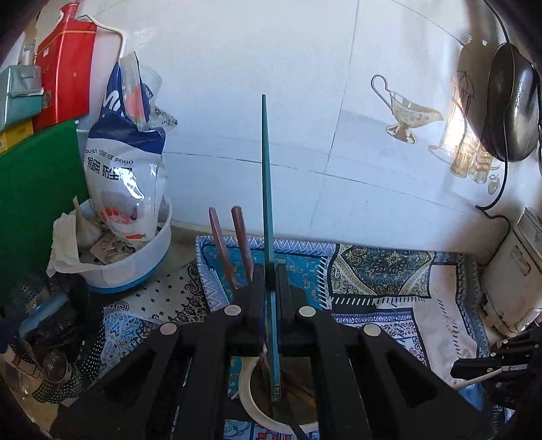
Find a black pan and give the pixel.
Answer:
(512, 102)

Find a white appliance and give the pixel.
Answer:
(512, 271)

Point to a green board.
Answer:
[34,190]

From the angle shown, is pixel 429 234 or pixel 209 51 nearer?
pixel 209 51

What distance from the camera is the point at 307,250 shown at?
337mm

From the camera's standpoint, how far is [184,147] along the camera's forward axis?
280 millimetres

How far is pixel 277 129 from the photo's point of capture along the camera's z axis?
0.850 ft

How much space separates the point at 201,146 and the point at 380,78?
0.269m

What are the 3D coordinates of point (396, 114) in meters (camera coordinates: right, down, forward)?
(0.174, -0.144, 0.225)

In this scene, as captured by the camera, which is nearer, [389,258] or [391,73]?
[391,73]

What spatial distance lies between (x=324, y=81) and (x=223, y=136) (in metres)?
0.156

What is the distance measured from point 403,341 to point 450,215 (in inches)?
10.04

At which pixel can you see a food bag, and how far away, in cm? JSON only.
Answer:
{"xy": [125, 190], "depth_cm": 19.2}

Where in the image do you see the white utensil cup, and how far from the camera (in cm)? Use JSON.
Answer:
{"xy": [246, 390], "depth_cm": 12.1}

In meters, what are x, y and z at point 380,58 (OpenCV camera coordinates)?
(0.143, -0.209, 0.184)

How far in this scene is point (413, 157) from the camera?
0.255 meters

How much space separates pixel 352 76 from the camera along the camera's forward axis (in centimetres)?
20.6

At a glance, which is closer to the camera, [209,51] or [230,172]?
[209,51]

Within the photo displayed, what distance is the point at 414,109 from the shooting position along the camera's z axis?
0.214 metres

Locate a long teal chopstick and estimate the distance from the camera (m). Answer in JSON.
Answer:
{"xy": [266, 190], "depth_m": 0.142}

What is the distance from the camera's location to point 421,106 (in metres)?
0.209

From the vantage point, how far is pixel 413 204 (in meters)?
0.298

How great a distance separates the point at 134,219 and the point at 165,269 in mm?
125
